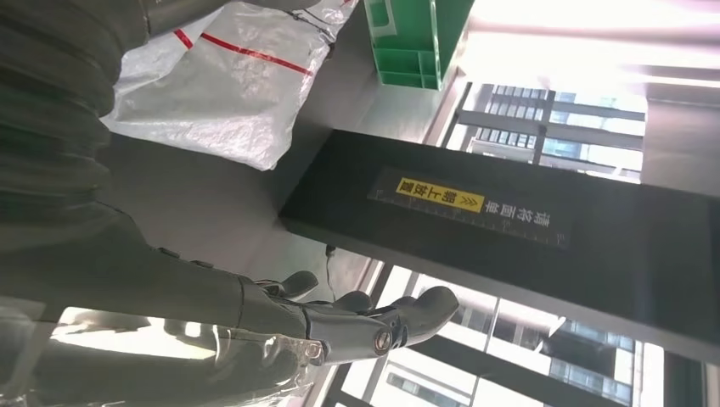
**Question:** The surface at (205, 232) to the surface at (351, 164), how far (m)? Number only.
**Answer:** 0.18

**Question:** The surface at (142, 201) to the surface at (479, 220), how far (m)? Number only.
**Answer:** 0.29

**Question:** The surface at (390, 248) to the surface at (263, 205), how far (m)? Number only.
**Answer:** 0.14

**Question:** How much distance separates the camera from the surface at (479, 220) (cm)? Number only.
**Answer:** 36

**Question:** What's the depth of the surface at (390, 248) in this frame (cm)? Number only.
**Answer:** 36

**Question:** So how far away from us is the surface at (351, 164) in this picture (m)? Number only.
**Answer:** 0.42

